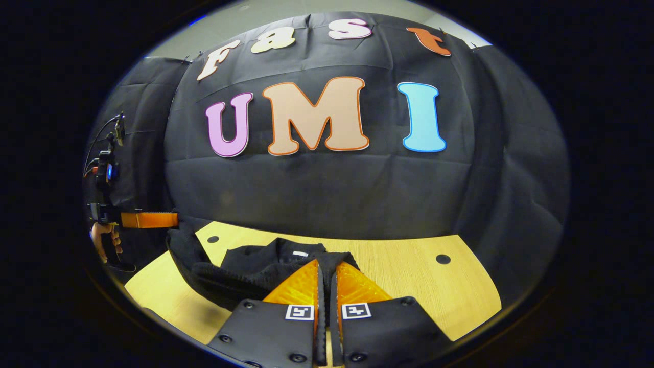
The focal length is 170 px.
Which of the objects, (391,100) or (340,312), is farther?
(391,100)

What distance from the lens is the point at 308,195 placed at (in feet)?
2.025

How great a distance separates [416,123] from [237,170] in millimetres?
714

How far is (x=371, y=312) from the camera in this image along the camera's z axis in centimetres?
6.1

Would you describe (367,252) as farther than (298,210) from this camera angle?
No

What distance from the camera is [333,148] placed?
54.2 cm

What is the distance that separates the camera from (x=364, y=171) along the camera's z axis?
554mm

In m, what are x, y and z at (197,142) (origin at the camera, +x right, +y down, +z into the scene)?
(-0.569, -0.299, 0.572)

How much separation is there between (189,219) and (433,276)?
3.740 ft

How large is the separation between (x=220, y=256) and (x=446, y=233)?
872mm

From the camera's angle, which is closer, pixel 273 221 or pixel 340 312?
pixel 340 312

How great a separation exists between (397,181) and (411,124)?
9.36 inches

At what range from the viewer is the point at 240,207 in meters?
0.686

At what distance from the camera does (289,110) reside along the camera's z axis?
507 millimetres

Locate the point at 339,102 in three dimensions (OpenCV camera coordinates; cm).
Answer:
(5.8, -36.6, 47.5)

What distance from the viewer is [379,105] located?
46.4cm

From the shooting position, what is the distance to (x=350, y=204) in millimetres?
601

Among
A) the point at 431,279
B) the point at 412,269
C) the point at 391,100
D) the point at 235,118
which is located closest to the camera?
the point at 431,279

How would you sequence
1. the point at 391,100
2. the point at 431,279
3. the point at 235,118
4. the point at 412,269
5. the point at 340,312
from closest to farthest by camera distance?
the point at 340,312
the point at 431,279
the point at 412,269
the point at 391,100
the point at 235,118

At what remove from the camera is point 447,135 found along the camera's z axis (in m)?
0.445

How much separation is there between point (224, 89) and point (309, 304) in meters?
0.851

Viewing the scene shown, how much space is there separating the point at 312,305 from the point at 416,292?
383 millimetres

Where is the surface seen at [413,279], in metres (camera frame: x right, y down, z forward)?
(0.241, 0.239, 0.352)
